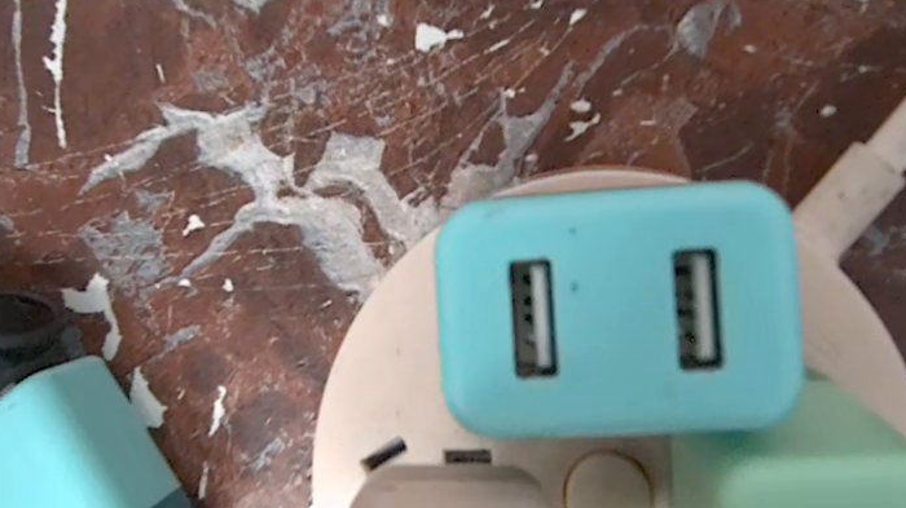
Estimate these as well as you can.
Prompt: Okay, and how long is the teal cube adapter @ (620, 319)?
Response: About 4.0cm.

Prompt: Tell me the distance from the camera to the teal cube adapter @ (620, 319).
Response: About 9.8cm.

